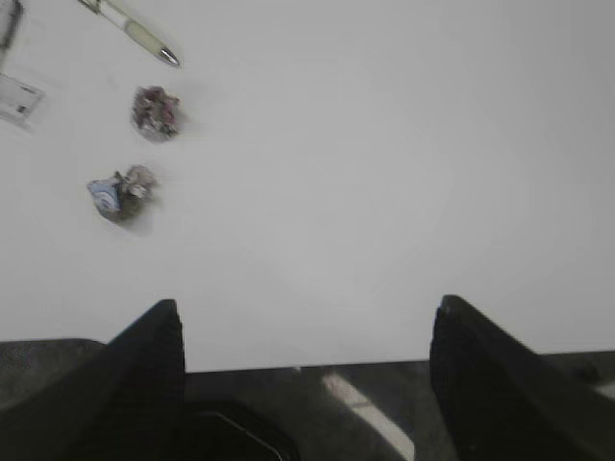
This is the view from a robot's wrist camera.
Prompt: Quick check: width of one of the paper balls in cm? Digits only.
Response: 3.8

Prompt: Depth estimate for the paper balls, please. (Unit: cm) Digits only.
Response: 31.9

